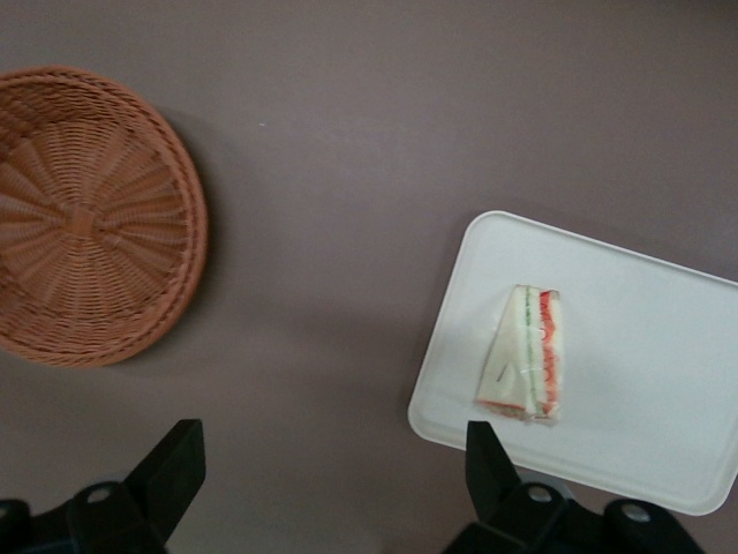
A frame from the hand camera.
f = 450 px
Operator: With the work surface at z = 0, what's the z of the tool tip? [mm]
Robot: The tips are 331 mm up.
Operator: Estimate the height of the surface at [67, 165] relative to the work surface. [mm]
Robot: It's 16 mm up.
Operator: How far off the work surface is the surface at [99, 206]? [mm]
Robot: Its height is 16 mm.
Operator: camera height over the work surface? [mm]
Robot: It's 486 mm up.
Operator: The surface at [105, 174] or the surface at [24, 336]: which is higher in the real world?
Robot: The surface at [24, 336] is higher.
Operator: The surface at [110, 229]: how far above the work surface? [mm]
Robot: Its height is 16 mm.
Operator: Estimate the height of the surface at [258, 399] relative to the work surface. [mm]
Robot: Its height is 0 mm.
